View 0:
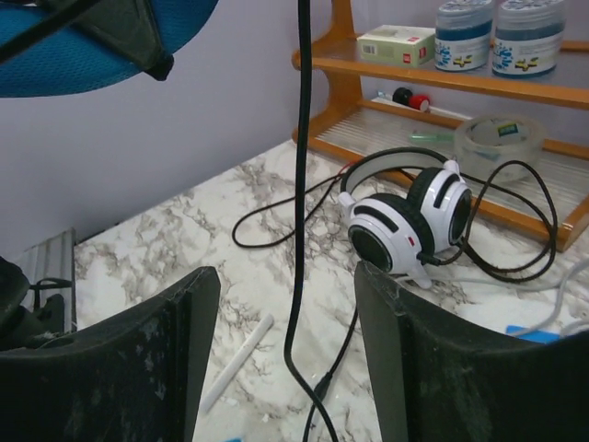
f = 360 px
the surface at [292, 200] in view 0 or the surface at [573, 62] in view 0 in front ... The surface at [573, 62] in view 0
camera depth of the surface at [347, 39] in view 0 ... 68.7 cm
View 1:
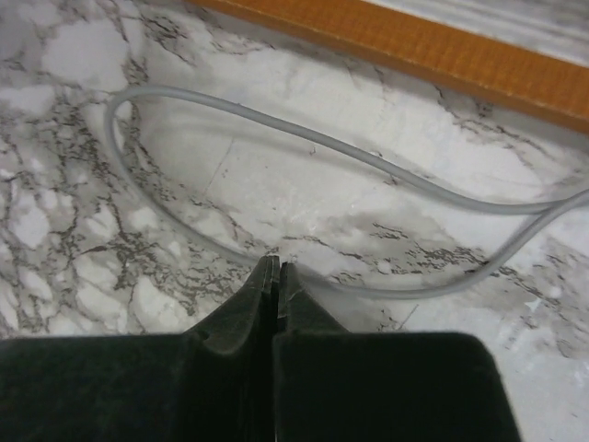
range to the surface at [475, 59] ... 13.2 cm
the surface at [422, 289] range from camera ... 15.2 cm
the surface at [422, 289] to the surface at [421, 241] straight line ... 2.0 cm
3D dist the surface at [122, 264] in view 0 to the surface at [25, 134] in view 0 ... 27.0 cm
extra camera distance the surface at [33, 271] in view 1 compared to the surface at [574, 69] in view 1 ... 6.8 cm
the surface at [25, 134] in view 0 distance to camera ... 59.1 cm
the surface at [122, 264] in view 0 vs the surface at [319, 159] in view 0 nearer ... The surface at [122, 264] in view 0
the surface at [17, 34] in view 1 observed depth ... 20.6 cm
